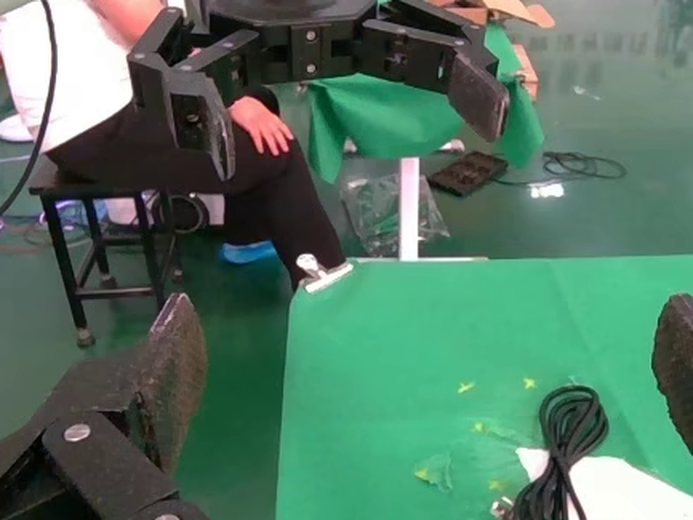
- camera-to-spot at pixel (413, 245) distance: 1.90 metres
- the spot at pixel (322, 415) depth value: 0.66 metres
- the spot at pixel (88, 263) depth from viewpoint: 1.84 metres
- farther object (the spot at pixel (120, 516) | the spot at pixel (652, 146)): the spot at pixel (652, 146)
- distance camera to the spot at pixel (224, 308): 1.82 metres
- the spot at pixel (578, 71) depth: 3.00 metres
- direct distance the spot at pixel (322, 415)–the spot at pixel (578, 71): 2.74 metres
